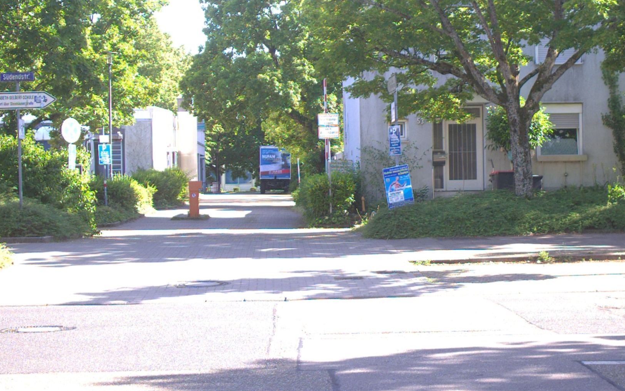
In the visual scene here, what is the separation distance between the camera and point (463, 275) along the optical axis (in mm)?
19480

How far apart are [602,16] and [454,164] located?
1324 centimetres

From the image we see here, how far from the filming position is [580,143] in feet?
124

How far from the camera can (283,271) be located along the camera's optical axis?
19.9 m

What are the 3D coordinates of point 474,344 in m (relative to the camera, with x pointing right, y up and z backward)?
(1.39, -1.27, -11.38)

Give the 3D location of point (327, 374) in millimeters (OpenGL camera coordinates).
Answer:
(110, -1314, -9768)

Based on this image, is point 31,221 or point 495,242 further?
point 31,221

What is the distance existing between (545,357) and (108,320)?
530 cm

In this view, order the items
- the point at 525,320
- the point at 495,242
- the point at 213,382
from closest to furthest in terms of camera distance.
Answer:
the point at 213,382 < the point at 525,320 < the point at 495,242

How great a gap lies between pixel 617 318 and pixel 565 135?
2853cm

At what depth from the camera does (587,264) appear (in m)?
20.9

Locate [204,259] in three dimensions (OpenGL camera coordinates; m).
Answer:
(-1.81, -1.06, -22.08)

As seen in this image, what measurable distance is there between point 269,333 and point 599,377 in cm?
391

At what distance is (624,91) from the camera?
1473 inches

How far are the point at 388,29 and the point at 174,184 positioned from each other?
31448mm

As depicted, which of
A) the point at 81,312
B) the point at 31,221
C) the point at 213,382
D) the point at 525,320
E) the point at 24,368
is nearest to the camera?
the point at 213,382

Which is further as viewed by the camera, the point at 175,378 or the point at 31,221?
the point at 31,221

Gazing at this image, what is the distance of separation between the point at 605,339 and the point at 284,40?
1994 inches

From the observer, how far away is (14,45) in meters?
31.1

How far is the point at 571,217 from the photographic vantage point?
26.6m

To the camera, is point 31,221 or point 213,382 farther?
point 31,221

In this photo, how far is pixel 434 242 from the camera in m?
24.7

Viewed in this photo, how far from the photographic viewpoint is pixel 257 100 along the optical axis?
6317cm
